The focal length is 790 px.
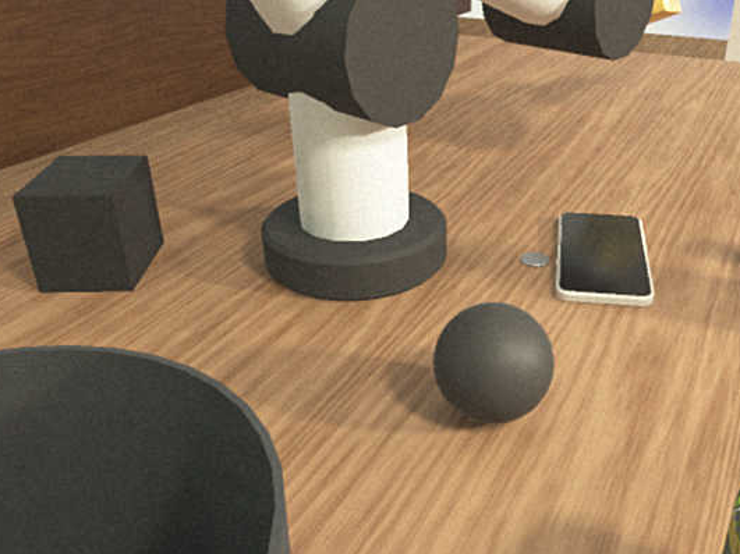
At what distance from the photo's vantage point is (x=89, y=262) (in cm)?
57.7

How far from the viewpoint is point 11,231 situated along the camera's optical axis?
69.0 centimetres

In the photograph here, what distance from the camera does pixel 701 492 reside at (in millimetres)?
377

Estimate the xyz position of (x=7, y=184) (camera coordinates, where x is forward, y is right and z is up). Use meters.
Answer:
(2.695, -1.172, 0.301)

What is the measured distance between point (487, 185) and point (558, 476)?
39.5cm

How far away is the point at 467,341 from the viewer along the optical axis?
402mm

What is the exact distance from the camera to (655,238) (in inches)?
24.64

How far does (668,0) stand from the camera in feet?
2.489

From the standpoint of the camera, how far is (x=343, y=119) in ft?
1.717

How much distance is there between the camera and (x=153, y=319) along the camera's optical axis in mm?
552

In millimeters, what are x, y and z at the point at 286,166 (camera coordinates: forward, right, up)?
(804, -83, 111)

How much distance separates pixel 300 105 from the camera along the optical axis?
0.532 metres

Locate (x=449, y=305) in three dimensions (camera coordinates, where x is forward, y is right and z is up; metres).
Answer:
(0.548, 0.056, -0.020)
